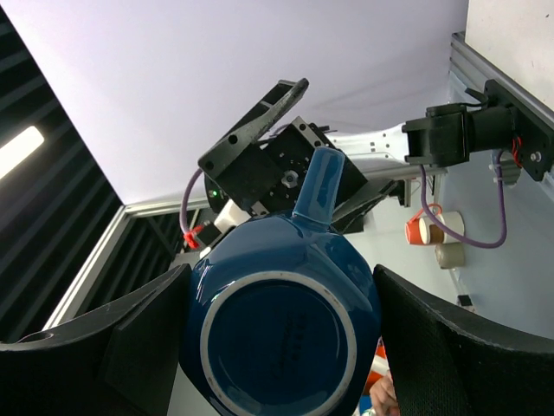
Of the surface at <159, 174> and the surface at <396, 139>, the shallower in depth is the surface at <396, 139>.
Comparing how far the surface at <245, 352> and the surface at <151, 260> are from the camera, the nearer is the surface at <245, 352>.
From where the picture was taken, the surface at <237, 102> is about 80.6 centimetres away.
In camera coordinates, the surface at <57, 119> has a depth of 242.6 centimetres.
The estimated depth of the surface at <66, 255> from the camera is 231.7 centimetres.
